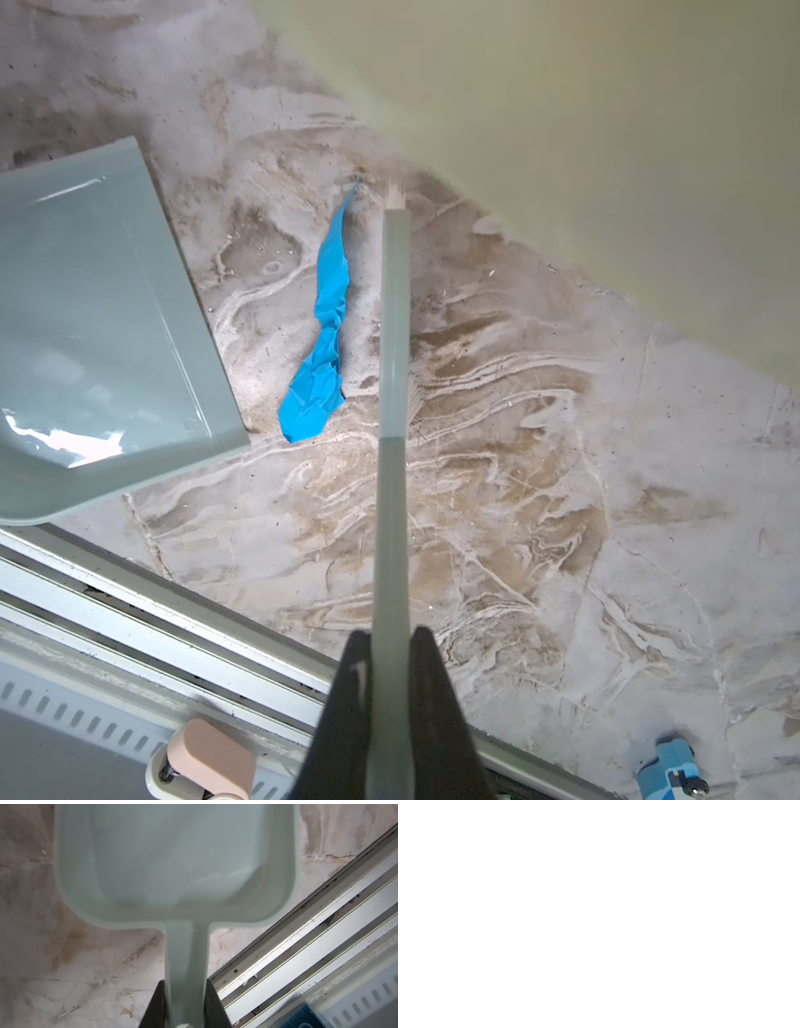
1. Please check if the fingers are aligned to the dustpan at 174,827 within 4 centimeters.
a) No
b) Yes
a)
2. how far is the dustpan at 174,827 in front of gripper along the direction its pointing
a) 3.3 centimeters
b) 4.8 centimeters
b)
